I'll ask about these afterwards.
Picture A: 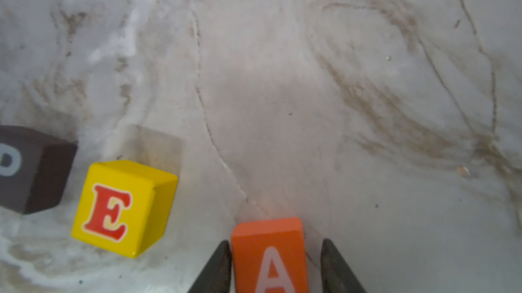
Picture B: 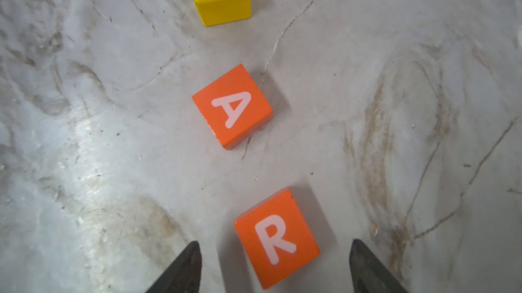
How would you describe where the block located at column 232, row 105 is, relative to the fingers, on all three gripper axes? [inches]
I'd say 0.9 inches to the left, 2.0 inches up and 1.4 inches forward.
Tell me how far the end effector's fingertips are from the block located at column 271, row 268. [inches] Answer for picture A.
Around 0.4 inches, I'd say.
